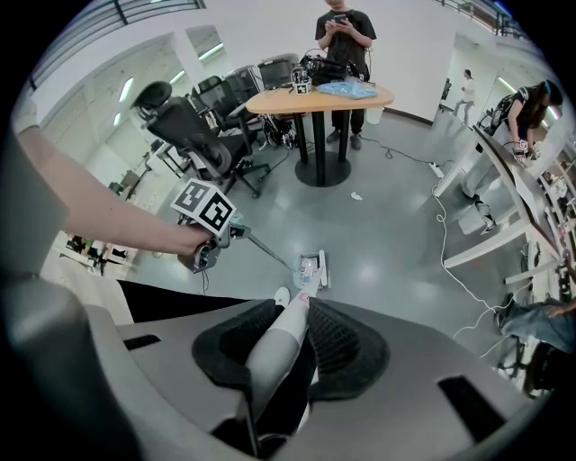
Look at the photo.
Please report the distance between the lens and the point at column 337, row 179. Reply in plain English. Somewhere near 1.2 meters.
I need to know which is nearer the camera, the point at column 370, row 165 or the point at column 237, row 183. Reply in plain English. Looks like the point at column 370, row 165.
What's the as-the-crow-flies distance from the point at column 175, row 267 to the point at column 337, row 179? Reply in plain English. 2.0 meters
